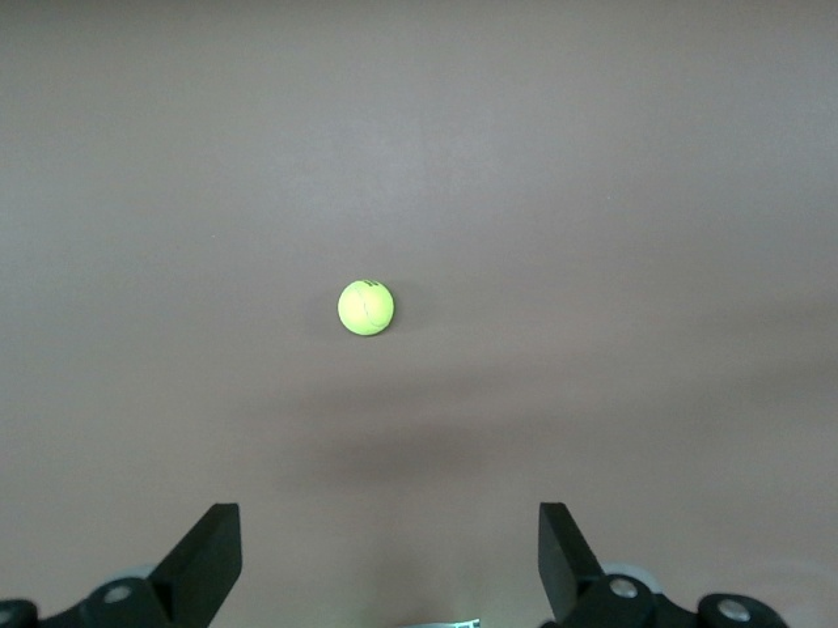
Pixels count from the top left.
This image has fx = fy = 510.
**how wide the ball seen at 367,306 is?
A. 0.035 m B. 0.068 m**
B. 0.068 m

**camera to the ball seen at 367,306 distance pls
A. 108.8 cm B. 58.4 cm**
B. 58.4 cm

